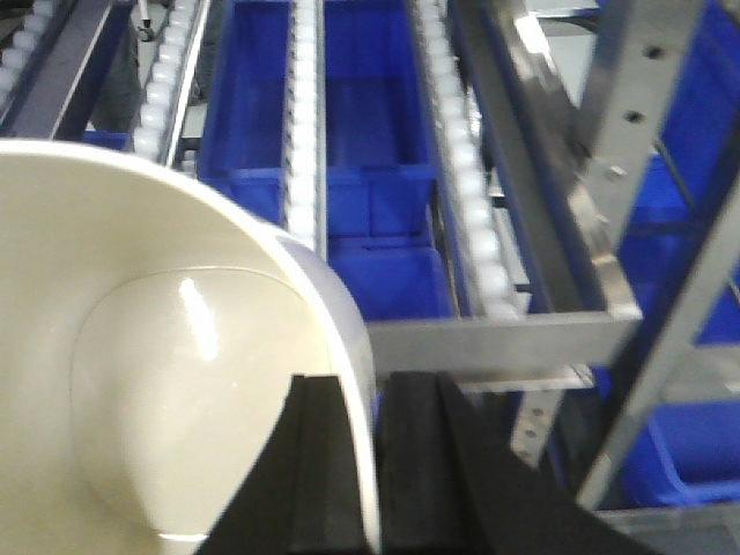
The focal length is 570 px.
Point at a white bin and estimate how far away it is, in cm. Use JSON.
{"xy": [150, 383], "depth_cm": 17.5}
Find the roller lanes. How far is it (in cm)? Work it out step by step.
Pixel: (302, 126)
Edge pixels: (286, 130), (325, 130)
Apparent size = 325 - 286 = 39 px
True size ~ 3.8 cm
Depth = focal length * true size / apparent size = 570 * 3.8 / 39 = 55.5 cm
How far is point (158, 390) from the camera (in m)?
0.175
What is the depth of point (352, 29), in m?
1.084
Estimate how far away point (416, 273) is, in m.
0.917
